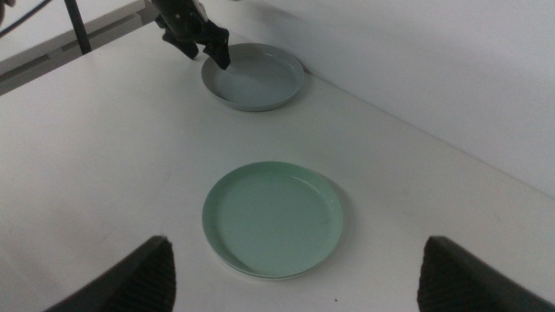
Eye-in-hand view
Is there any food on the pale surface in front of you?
No, there isn't.
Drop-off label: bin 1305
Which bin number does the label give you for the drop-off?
Bin 1305.
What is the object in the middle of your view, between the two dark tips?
It is a shallow, round green dish, like a plate or bowl.
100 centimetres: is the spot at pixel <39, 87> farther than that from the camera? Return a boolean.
false
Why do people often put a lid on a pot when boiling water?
A lid keeps the heat in, so the water boils faster.
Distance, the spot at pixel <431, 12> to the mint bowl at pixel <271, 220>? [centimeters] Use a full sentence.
The distance separating the spot at pixel <431, 12> and the mint bowl at pixel <271, 220> is roughly 35.2 centimetres.
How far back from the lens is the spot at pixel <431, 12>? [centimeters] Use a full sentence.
The spot at pixel <431, 12> appears at a camera distance of 56.3 centimetres.
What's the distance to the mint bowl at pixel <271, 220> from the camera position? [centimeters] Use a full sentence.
In camera coordinates, the mint bowl at pixel <271, 220> has a depth of 54.7 centimetres.
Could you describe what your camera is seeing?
Two shallow round dishes, one green and one grey, sit on a plain pale surface, with dark gripper tips at the bottom and part of some black equipment at the top left.
